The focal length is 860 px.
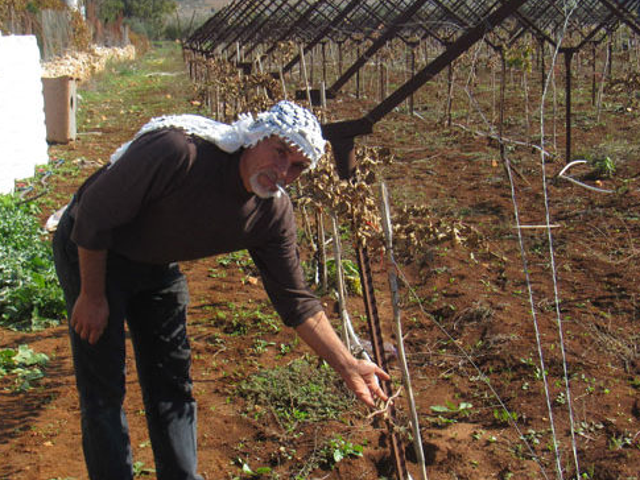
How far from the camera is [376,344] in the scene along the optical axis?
8.96ft

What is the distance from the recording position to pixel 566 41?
1236cm

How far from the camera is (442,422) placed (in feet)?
11.6

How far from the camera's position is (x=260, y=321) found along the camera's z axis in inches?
184

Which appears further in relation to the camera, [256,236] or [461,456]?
[461,456]

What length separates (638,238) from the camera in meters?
6.17

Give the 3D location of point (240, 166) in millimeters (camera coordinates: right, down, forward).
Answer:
(-207, -190, 2253)

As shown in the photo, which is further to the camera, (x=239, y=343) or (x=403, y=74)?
(x=403, y=74)

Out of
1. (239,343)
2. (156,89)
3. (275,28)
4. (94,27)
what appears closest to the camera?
(239,343)

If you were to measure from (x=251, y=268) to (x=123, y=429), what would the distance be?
3.24m

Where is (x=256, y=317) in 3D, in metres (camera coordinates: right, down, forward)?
(-0.35, 0.43, 4.75)

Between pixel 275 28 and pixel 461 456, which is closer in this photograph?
pixel 461 456

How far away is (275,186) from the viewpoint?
2.27 meters

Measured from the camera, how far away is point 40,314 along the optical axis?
15.8 feet

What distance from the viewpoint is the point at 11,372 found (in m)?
4.05

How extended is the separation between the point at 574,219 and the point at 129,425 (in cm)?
435

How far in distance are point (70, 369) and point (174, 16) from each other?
57.2m

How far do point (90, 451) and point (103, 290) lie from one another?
51cm

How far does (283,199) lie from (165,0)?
185ft

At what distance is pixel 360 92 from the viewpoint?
17.2 m

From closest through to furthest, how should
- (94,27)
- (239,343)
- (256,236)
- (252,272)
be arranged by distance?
1. (256,236)
2. (239,343)
3. (252,272)
4. (94,27)

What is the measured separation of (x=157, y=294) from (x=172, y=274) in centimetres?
8

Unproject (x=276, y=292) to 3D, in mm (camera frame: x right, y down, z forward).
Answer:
(-125, 149, 2464)
